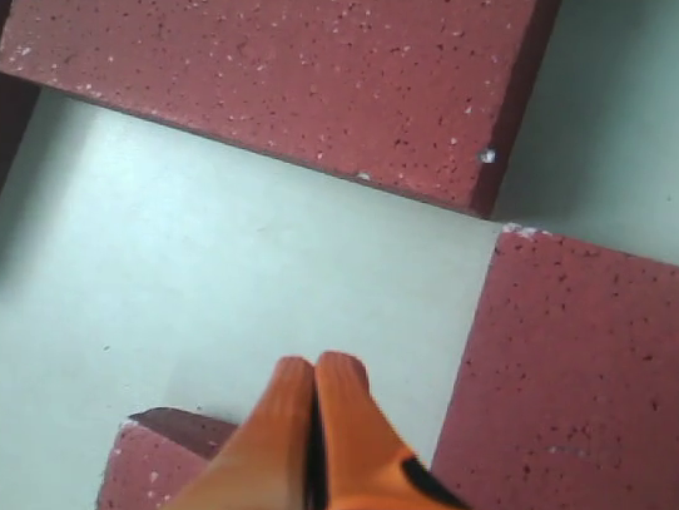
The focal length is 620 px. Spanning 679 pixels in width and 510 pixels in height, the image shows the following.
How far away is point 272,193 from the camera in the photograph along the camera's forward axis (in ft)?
0.947

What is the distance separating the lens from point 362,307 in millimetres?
269

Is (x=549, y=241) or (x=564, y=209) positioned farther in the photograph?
(x=564, y=209)

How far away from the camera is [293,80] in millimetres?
236

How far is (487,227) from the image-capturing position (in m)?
0.252

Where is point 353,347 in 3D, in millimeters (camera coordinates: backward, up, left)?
(-270, -40, -6)

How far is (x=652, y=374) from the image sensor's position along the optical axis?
0.186m

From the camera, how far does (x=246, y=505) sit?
6.9cm

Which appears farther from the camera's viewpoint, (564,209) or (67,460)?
(67,460)

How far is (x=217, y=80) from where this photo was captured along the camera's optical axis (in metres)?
0.248

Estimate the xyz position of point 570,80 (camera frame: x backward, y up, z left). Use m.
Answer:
(-0.245, 0.068, -0.090)

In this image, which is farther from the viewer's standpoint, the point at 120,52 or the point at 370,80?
the point at 120,52

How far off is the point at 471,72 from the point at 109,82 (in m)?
0.157

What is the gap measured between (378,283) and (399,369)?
0.037m

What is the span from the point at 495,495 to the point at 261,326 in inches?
5.08

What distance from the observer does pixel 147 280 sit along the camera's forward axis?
31.1cm

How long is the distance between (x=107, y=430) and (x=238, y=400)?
78mm
